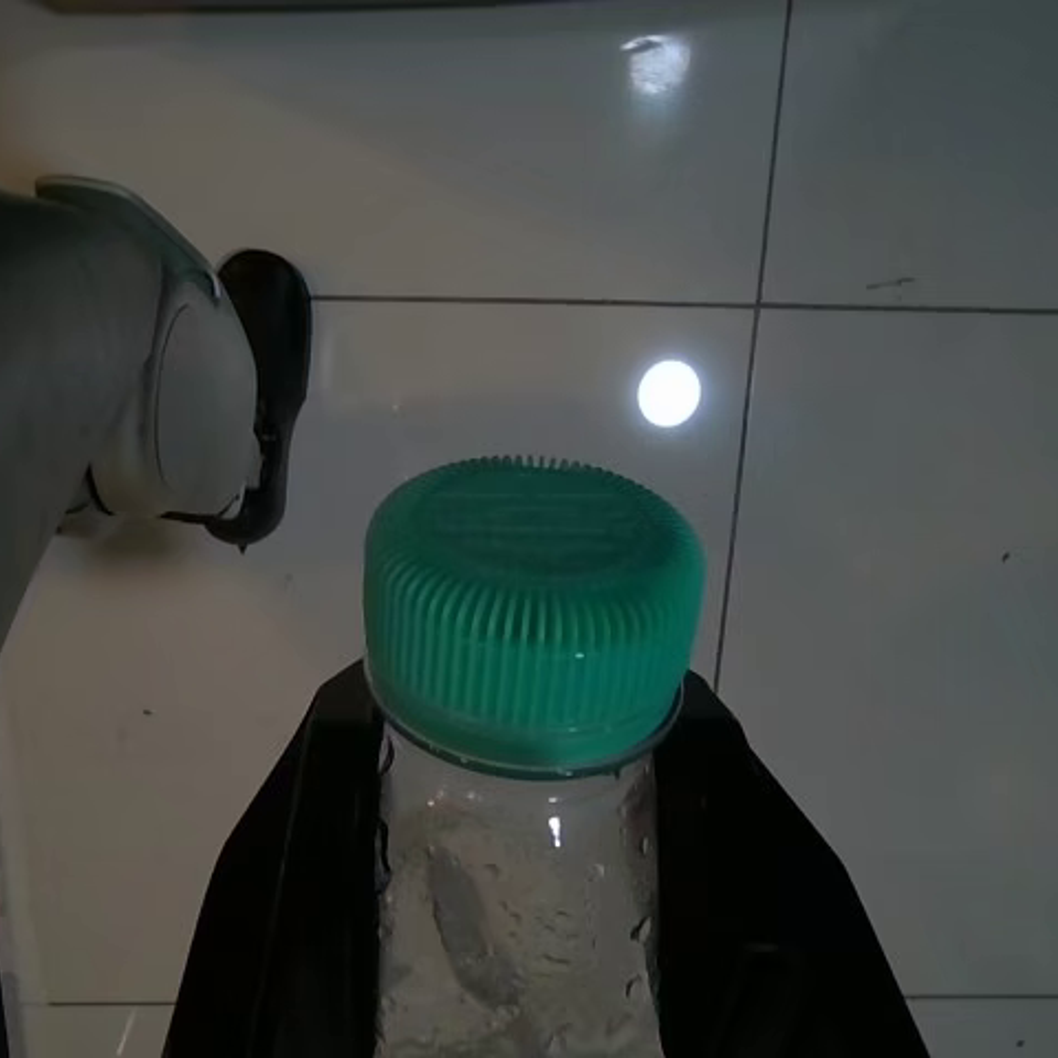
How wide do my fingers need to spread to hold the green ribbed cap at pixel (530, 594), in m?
0.027 metres
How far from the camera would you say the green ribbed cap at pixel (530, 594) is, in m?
0.066 metres
